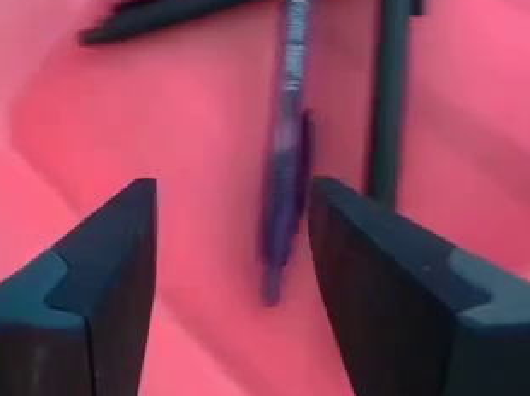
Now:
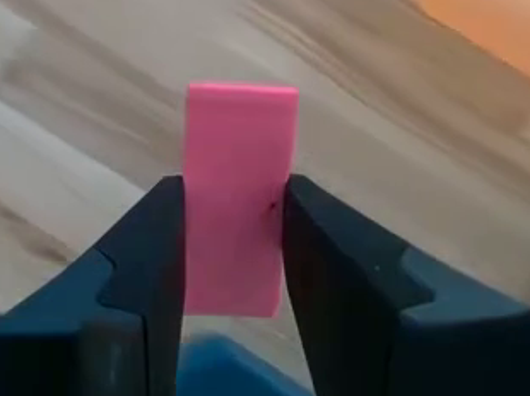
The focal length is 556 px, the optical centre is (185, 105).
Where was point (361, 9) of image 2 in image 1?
out of view
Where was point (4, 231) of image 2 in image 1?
out of view
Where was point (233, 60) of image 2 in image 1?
out of view
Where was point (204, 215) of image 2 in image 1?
moved
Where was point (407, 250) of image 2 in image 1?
on the gripper
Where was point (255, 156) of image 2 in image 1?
moved
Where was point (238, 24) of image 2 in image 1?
out of view
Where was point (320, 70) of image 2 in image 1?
out of view
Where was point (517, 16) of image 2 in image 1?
out of view
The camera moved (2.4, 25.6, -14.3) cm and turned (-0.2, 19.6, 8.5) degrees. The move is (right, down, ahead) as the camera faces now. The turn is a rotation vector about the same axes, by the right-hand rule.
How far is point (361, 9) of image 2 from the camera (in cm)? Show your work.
Same point in image 1: out of view, so can't triangulate
Depth ≈ 30.4 cm
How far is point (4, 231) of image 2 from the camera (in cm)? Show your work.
Same point in image 1: out of view, so can't triangulate
Depth ≈ 28.3 cm
